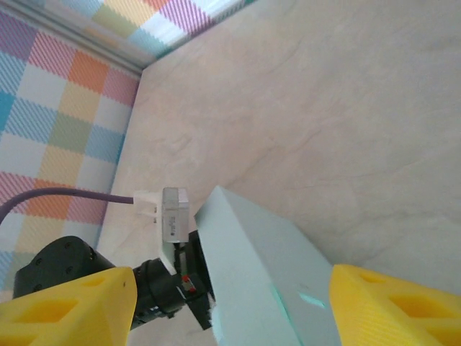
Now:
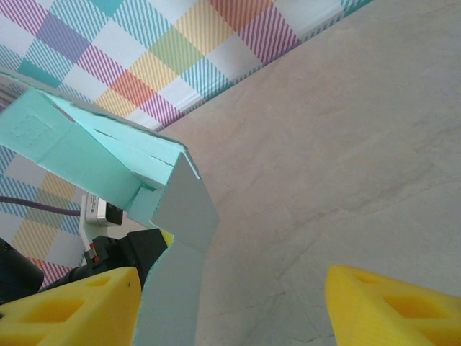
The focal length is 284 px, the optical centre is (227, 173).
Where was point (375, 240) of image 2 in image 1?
out of view
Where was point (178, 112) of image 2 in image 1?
[208, 19]
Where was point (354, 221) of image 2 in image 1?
[460, 239]
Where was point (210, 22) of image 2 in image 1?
out of view
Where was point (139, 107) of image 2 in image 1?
[158, 10]
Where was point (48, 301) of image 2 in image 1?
on the gripper
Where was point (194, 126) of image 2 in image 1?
[228, 42]
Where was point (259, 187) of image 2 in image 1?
[314, 150]
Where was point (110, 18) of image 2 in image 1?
out of view
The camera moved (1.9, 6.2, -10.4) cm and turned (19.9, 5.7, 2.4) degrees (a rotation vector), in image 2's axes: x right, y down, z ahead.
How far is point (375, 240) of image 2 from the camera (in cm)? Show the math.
Match in image 1: out of view, so can't triangulate
Depth by eye ≈ 27.6 cm
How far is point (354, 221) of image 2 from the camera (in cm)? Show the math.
Match in image 1: (460, 239)
Lens distortion: small
Corrected for the turn = (460, 239) rotated by (-19.9, -5.7, -2.4) degrees = (450, 336)
Disparity in y = 336 - 221 = 115 px
Pixels from centre = 336 - 173 = 163 px
Depth = (focal length * move down - pixels from centre * move ahead) / disparity = (284 * 6.2 - 163 * (-10.4)) / 115 = (1760.8 - (-1695.2)) / 115 = 3456 / 115 = 30.1 cm
